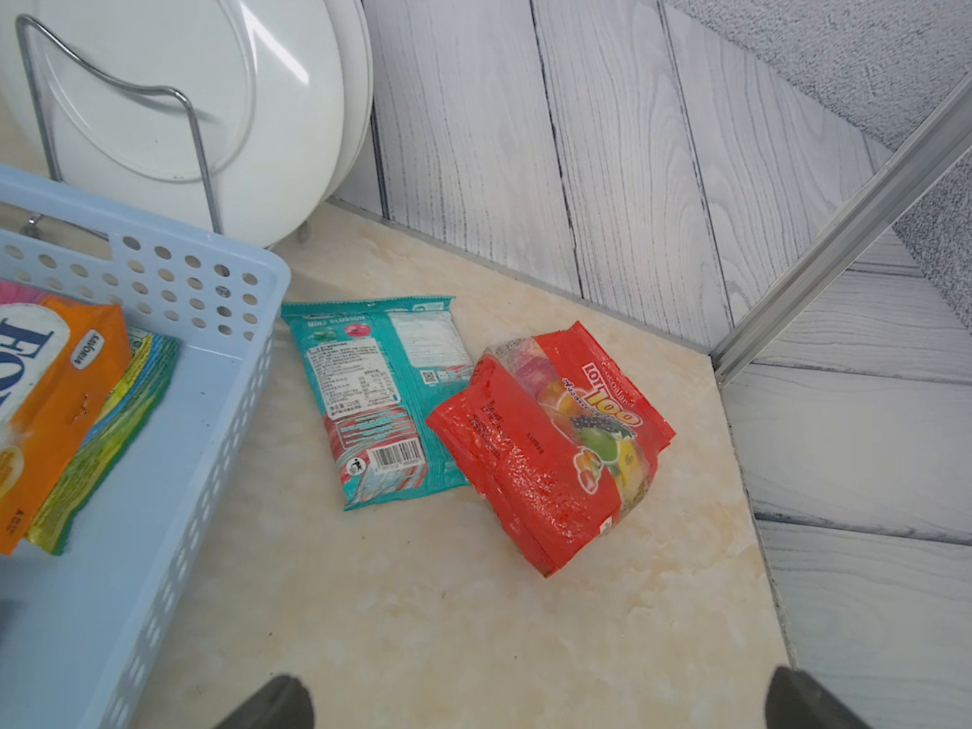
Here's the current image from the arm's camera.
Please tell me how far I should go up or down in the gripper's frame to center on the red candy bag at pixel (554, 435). down by 7.3 cm
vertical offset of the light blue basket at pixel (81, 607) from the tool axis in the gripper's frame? down by 8.9 cm
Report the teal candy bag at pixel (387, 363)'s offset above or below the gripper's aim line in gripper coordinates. down by 4.3 cm
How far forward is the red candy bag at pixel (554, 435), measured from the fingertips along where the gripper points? approximately 22.1 cm
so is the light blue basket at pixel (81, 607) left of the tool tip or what yes
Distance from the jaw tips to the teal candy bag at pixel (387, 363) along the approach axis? approximately 26.7 cm
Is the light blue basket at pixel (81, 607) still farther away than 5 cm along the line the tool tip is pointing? yes
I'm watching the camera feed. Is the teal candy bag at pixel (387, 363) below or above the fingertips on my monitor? above
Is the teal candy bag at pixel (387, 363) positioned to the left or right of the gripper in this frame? left
